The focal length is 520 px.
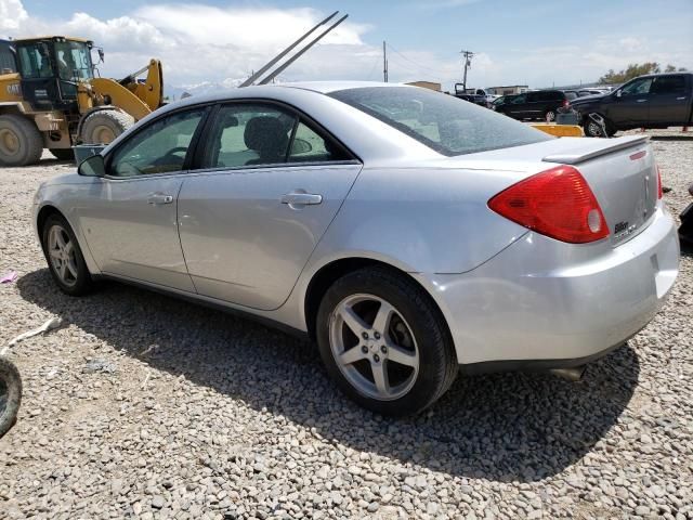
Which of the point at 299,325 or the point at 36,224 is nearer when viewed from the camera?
the point at 299,325

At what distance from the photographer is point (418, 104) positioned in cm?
277

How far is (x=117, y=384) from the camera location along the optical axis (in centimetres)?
294

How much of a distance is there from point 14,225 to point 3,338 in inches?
156

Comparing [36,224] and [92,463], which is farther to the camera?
[36,224]

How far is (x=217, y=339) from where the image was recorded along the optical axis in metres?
3.41

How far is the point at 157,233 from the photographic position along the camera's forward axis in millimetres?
3211

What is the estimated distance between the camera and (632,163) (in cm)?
226

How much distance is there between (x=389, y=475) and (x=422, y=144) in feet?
4.65

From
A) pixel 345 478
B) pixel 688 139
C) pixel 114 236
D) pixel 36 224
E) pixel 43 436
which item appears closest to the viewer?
pixel 345 478

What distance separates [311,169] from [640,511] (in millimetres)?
1921

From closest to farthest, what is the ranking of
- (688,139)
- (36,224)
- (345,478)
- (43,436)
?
(345,478) → (43,436) → (36,224) → (688,139)

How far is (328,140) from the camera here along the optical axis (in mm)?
2482

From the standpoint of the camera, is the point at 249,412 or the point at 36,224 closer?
the point at 249,412

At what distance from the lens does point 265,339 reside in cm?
339

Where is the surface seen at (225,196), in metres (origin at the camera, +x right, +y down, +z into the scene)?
(-0.65, -0.34, 2.79)

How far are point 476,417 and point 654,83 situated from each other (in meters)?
16.0

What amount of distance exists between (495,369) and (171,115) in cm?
250

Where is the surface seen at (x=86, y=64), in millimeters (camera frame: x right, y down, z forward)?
(-6733, -5053, 13438)

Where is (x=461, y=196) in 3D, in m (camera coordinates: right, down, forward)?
(0.45, -0.25, 2.03)

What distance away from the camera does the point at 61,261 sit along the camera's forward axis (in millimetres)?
4254

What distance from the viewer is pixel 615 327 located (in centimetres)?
201

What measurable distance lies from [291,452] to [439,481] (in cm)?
65
